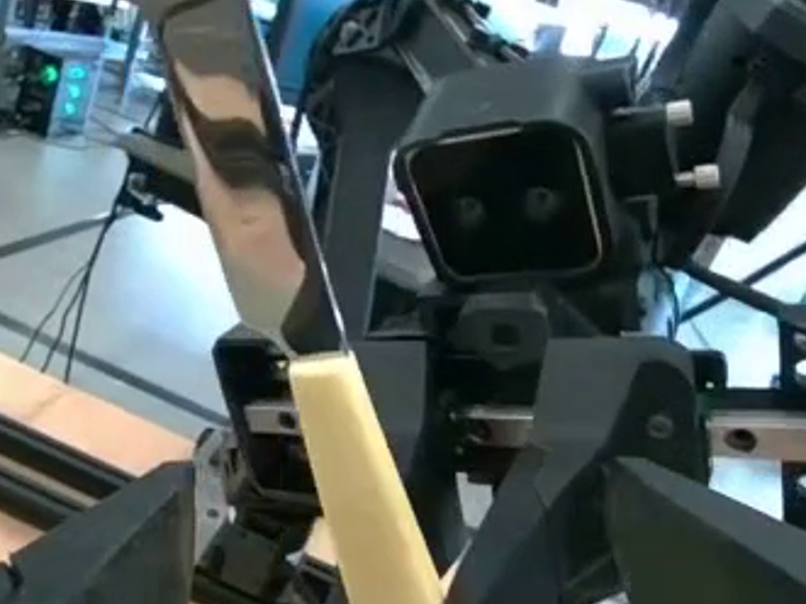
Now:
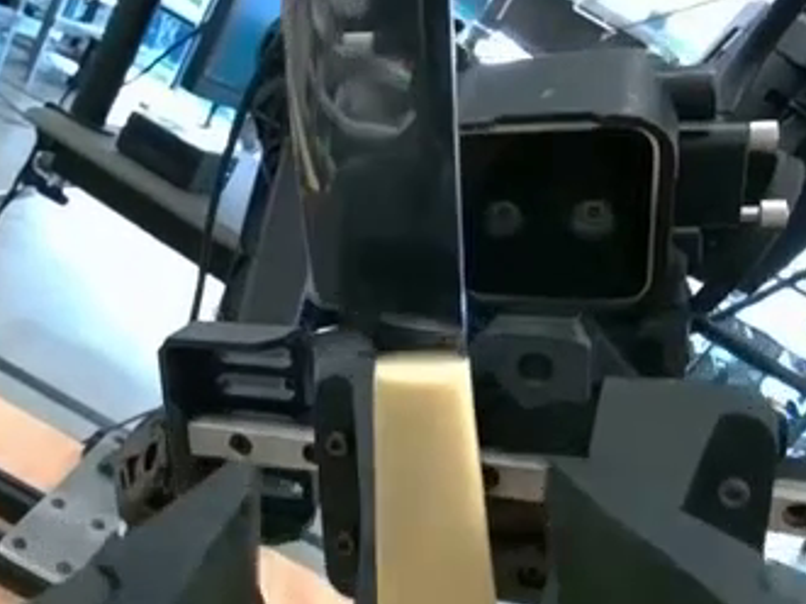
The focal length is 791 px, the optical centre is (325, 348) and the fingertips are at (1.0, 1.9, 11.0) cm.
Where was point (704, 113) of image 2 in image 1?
[624, 101]
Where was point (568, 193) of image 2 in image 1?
[517, 184]
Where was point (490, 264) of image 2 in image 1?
[465, 250]
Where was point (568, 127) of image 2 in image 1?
[497, 134]
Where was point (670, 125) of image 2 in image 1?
[587, 118]
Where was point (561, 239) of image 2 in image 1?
[519, 223]
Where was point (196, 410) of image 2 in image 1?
[249, 396]
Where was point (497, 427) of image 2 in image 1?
[494, 386]
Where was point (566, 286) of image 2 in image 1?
[532, 261]
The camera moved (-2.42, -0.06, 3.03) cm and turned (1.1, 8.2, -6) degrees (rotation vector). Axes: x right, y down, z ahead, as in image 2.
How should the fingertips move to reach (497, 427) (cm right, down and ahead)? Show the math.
Same point in image 1: (494, 386)
Lens distortion: small
Without the rotation = (494, 386) rotated by (-1.1, -8.2, 6) degrees = (373, 412)
Shift in x = 373 − 497 = -124 px
Pixels from centre = 373 − 325 = 48 px
Depth = (focal length × move right − pixels from centre × move ahead) ÷ shift = (791 × (-2.42) − 48 × 3.03) ÷ (-124) = (-1914.22 − 145.44) ÷ (-124) = -2059.66 ÷ (-124) = 16.6 cm
Right of the camera = (x − centre x) × depth ÷ focal length = (497 − 325) × 16.6 ÷ 791 = 3.6 cm
Down from the camera = (y − centre y) × depth ÷ focal length = (427 − 348) × 16.6 ÷ 791 = 1.7 cm
Offset = (right, down, depth) − fingertips = (3.6, 1.7, 16.6) − (1.0, 1.9, 11.0) = (2.6, -0.2, 5.6) cm
Between the fingers? no
